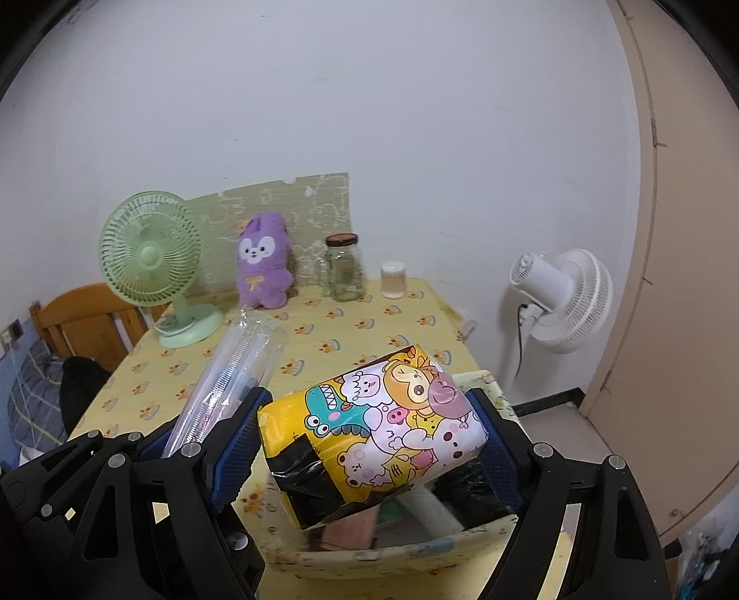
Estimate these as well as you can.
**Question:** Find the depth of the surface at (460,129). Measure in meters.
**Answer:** 0.564

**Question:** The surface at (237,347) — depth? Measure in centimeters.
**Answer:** 12.5

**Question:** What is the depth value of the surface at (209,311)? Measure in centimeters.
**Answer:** 59.1

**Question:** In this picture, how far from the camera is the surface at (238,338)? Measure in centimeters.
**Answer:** 12.7

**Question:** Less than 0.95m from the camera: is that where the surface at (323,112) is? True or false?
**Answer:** true

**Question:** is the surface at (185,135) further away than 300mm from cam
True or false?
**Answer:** true

